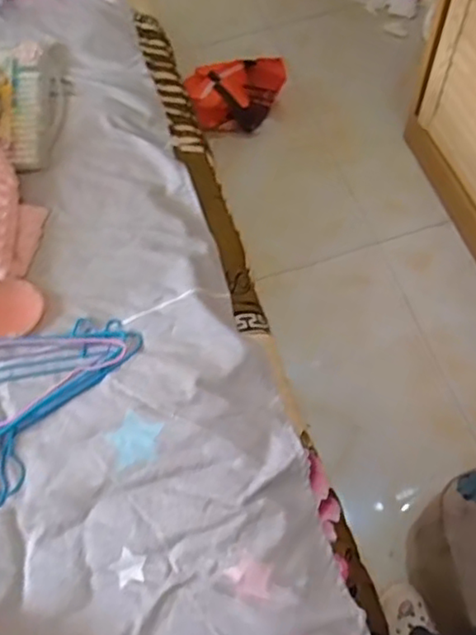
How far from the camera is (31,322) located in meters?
0.930

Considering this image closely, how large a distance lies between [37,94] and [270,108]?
0.689m

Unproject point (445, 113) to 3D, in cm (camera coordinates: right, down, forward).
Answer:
(45.0, -44.4, 135.6)

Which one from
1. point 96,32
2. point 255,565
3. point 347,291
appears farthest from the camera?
point 347,291

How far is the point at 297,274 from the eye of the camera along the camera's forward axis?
146.3 cm

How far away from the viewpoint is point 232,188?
1.491 m

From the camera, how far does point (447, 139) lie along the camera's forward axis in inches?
54.37

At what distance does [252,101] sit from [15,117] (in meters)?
0.677

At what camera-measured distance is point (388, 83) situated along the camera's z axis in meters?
1.658

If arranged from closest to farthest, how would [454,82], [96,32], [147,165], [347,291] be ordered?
[147,165]
[96,32]
[454,82]
[347,291]

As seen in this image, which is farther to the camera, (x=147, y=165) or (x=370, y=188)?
(x=370, y=188)

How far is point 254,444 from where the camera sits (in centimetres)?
85.4

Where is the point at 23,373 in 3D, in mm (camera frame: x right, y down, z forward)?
(-300, 77, 906)

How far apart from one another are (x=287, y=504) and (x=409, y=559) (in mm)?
464

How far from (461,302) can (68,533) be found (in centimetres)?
95.3

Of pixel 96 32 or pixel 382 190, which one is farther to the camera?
pixel 382 190

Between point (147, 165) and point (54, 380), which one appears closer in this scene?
point (54, 380)

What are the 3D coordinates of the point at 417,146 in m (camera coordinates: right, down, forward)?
(0.433, -0.414, 1.511)

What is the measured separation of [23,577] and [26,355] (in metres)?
0.285

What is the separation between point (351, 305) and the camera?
1425 millimetres

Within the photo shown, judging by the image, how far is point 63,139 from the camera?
41.44 inches

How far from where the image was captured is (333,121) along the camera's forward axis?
62.47 inches

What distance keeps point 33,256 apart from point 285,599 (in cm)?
59.6
